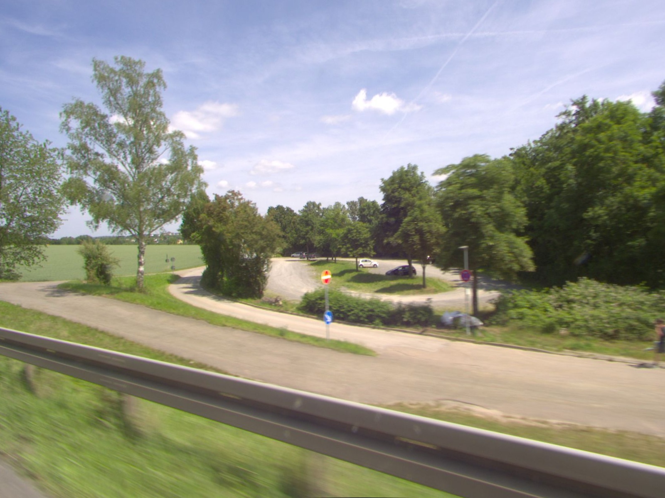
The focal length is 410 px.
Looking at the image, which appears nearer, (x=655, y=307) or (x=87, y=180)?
(x=655, y=307)

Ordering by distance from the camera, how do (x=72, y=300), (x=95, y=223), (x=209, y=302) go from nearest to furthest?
(x=72, y=300) < (x=95, y=223) < (x=209, y=302)

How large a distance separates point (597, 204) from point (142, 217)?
103 ft

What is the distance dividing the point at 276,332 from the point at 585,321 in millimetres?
14420

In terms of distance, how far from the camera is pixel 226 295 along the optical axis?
124ft

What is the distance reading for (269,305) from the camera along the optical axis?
3038cm

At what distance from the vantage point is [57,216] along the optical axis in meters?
41.7

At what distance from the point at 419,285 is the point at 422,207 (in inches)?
298

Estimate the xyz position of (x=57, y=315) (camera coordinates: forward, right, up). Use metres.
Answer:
(20.80, -13.36, -3.14)

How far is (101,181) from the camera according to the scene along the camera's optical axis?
27151mm

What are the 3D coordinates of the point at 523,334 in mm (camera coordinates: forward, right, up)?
(19086, 9254, -3982)

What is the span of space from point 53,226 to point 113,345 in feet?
109

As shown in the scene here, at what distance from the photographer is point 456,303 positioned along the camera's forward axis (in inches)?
1151

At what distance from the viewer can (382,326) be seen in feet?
71.9

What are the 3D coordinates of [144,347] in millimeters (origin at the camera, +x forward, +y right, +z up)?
(16284, -7278, -3687)

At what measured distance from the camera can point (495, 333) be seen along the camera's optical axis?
19.5 meters

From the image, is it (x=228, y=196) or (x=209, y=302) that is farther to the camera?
(x=228, y=196)

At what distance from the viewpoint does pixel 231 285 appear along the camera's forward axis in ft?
120

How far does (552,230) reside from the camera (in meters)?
32.3

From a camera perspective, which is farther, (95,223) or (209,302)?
(209,302)

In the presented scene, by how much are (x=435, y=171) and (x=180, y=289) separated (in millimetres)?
31323

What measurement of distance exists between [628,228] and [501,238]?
1382cm

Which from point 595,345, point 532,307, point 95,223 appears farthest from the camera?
point 95,223
